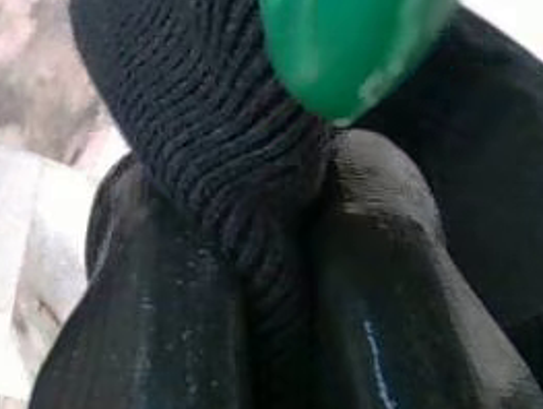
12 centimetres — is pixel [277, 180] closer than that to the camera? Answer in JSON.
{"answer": true}
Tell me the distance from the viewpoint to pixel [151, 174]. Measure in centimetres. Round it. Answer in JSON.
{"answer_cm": 7}
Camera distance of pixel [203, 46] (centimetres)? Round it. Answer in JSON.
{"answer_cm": 7}
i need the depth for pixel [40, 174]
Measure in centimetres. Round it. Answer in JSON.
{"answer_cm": 117}
